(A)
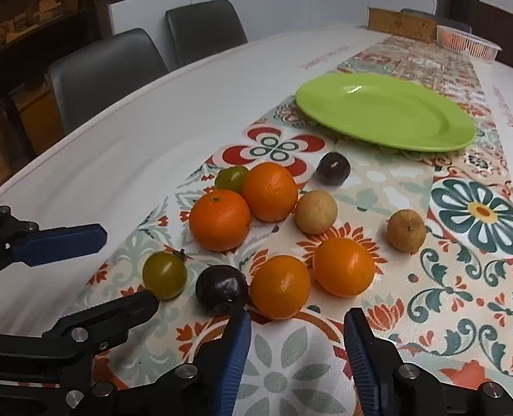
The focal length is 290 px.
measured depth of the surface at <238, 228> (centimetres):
17.7
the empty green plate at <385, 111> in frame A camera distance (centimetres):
31.9
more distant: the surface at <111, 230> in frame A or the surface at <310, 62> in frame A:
surface at <310, 62> in frame A
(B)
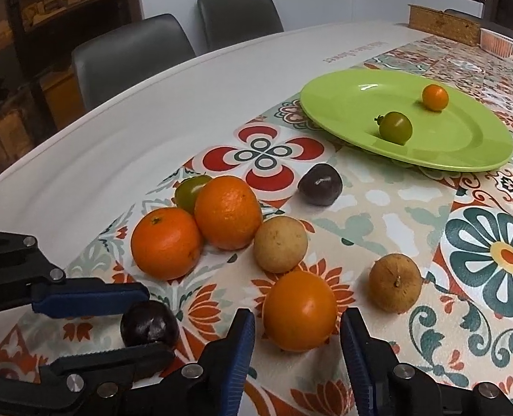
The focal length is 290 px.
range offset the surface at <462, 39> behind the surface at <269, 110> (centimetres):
39.1
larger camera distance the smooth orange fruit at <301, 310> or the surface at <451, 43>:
surface at <451, 43>
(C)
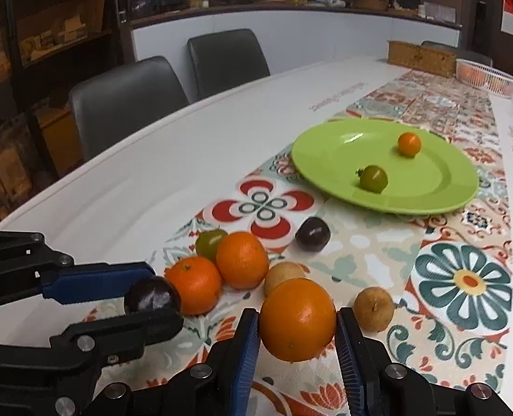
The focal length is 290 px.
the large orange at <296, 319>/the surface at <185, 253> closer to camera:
large orange at <296, 319>
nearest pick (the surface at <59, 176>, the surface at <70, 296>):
surface at <70, 296>
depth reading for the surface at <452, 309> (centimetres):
16.4
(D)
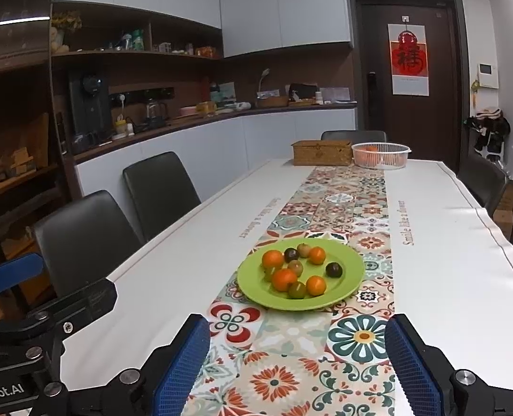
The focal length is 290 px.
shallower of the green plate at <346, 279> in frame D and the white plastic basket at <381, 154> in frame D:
green plate
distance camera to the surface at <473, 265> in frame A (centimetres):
15.6
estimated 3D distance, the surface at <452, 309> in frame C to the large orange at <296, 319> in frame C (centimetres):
14.1
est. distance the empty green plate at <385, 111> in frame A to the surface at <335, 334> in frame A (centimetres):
28.3
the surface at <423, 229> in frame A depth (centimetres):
16.0
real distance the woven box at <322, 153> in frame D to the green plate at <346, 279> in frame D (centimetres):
88.4
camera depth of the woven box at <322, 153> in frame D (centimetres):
124.3
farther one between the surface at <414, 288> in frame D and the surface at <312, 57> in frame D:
surface at <312, 57> in frame D
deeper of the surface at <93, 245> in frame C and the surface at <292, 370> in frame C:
surface at <93, 245> in frame C
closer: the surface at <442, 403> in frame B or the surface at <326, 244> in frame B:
surface at <442, 403> in frame B
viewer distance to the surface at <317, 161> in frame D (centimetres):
126.3
